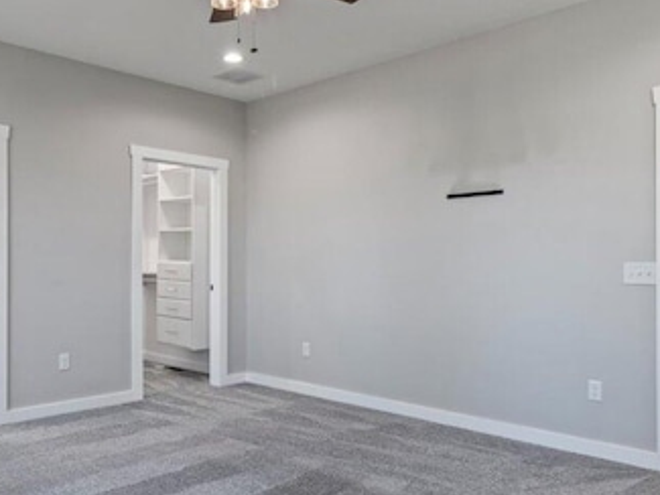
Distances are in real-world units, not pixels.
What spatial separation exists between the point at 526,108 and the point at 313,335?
255 cm

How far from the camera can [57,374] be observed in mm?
4588

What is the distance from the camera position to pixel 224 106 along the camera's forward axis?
5925 mm

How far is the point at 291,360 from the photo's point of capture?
5.63 metres

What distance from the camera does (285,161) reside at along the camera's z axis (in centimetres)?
578

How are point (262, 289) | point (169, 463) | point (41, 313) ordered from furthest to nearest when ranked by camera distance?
1. point (262, 289)
2. point (41, 313)
3. point (169, 463)

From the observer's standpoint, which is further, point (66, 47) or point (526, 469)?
point (66, 47)

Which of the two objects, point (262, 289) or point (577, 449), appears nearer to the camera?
point (577, 449)

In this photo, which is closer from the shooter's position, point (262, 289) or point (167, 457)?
point (167, 457)

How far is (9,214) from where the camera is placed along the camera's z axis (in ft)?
14.3

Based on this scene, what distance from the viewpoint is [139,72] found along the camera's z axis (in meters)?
5.11

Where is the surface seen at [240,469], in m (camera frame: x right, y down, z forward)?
(-0.51, 1.25, 3.36)

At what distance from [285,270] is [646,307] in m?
3.06

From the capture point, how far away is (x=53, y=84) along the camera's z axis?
4.68 m

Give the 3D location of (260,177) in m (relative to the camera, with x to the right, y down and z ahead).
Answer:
(-0.68, -0.67, 5.98)

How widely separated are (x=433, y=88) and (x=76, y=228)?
2.95m

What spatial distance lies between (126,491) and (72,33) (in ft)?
10.1

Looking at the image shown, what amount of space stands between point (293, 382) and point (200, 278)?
5.04ft

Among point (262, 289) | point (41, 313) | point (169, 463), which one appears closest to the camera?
point (169, 463)

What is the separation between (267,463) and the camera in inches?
137

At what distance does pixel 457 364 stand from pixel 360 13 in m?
2.48

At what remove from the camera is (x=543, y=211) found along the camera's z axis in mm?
4125

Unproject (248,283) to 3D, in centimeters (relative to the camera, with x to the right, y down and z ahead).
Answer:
(-81, 36, 603)
